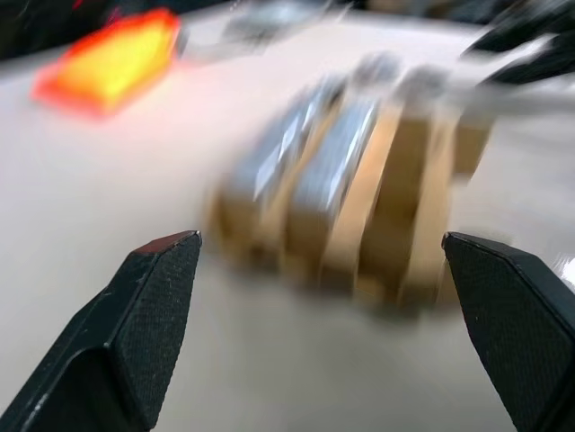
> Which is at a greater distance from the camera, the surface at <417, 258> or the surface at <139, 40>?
the surface at <139, 40>
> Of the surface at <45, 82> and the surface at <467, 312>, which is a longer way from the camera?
the surface at <45, 82>
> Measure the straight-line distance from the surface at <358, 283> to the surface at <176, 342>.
12.3 cm
